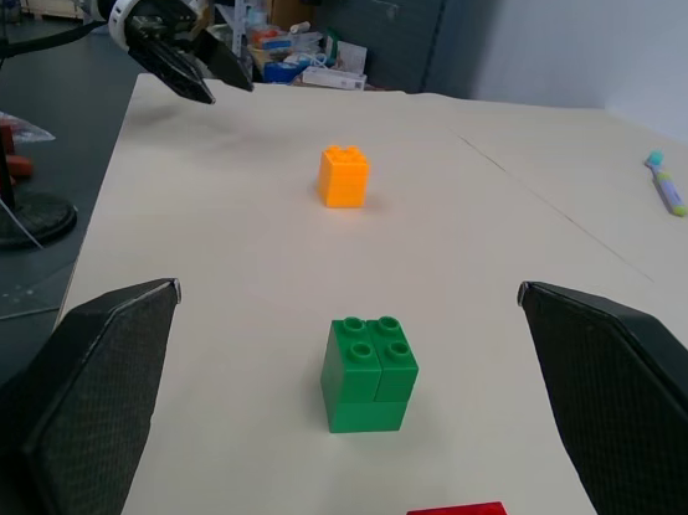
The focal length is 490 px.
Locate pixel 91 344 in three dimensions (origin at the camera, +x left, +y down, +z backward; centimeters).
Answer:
(3.4, 1.2, -6.5)

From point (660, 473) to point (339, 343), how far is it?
145 mm

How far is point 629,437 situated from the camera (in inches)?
2.73

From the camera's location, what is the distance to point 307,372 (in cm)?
23.7

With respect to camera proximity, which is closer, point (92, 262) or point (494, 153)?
point (92, 262)

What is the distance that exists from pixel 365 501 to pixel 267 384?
6.9 centimetres

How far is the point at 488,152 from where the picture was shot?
592 millimetres

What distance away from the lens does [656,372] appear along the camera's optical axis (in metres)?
0.066

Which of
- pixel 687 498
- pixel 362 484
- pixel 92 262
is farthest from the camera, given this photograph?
pixel 92 262

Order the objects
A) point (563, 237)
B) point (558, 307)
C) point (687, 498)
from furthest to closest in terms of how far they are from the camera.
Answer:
point (563, 237) > point (558, 307) > point (687, 498)

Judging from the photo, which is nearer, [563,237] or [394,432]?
[394,432]

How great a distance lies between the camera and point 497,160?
0.569m

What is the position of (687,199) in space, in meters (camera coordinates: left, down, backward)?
(-0.381, -0.065, -0.562)

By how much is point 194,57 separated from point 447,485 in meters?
0.390

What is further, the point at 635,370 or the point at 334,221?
the point at 334,221

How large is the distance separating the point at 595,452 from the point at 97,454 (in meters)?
0.073

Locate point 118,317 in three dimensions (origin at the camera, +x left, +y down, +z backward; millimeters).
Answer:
(34, 9, -72)

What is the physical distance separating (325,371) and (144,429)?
14.8 centimetres

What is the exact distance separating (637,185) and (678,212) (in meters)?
0.073

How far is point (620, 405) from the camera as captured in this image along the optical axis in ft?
0.233

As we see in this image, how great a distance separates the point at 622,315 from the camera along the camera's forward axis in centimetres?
7.6

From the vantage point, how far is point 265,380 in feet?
0.749

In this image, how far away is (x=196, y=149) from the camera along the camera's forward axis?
0.442 m
